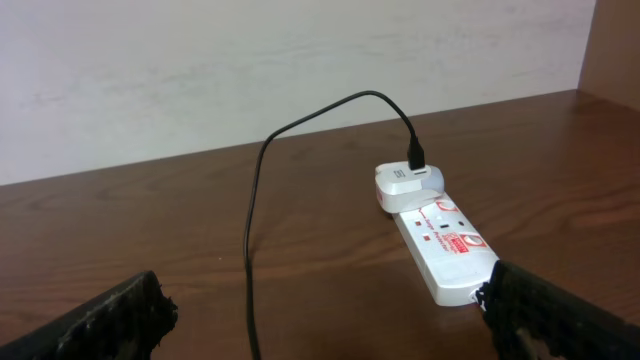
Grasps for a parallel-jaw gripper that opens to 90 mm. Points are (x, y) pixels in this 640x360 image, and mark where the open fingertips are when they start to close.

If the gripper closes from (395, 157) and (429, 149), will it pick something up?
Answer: Yes

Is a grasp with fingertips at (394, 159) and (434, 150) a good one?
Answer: Yes

